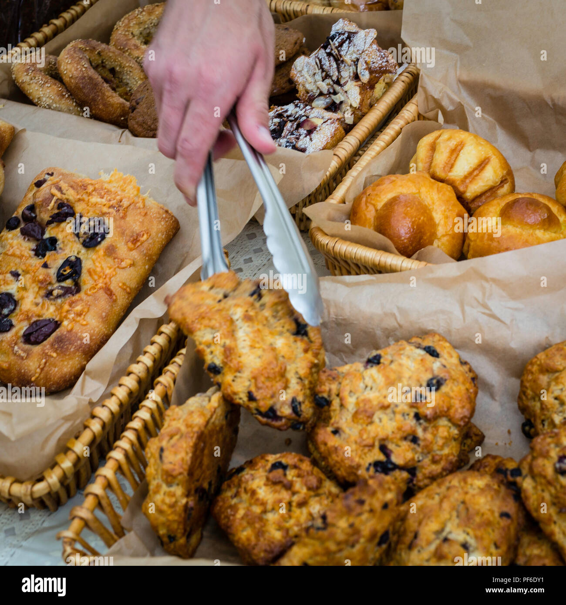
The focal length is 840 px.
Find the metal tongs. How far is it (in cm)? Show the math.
Pixel: (273, 230)
Endpoints: (209, 153), (318, 324)
Apparent span = sqrt((318 - 209)**2 + (324 - 153)**2) = 203 px
Real span ~ 12.3 cm
Distance = focal length * real span / apparent span = 840 * 12.3 / 203 = 50.9 cm
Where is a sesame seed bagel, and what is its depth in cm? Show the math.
Pixel: (100, 78)
Endpoints: (68, 45), (129, 113)
Apparent span = sqrt((129 - 68)**2 + (113 - 45)**2) = 91 px
Real span ~ 9.3 cm
Distance = focal length * real span / apparent span = 840 * 9.3 / 91 = 85.8 cm
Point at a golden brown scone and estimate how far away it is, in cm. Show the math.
Pixel: (397, 414)
Endpoints: (311, 449), (476, 381)
Apparent span = sqrt((476 - 311)**2 + (449 - 381)**2) = 178 px
Real span ~ 11.0 cm
Distance = focal length * real span / apparent span = 840 * 11.0 / 178 = 51.9 cm
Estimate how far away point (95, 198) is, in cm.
69.5
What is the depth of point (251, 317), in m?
0.515
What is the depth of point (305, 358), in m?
0.520
